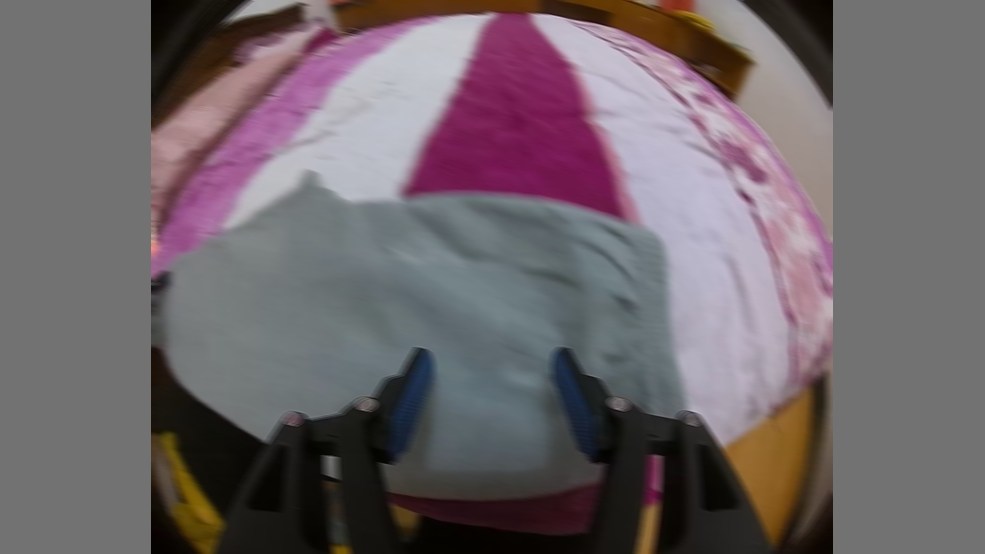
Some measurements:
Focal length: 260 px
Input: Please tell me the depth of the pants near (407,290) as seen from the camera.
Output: 15.0 centimetres
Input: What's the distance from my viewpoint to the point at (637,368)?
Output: 12.0 centimetres
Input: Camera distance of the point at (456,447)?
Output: 11.5 centimetres
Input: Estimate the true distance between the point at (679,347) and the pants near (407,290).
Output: 17.5 centimetres
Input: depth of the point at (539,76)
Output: 28.5 centimetres
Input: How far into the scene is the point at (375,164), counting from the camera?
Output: 20.6 centimetres
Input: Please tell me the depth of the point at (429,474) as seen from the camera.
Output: 10.7 centimetres
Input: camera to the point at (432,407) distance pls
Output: 12.4 centimetres
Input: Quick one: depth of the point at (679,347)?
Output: 13.3 centimetres
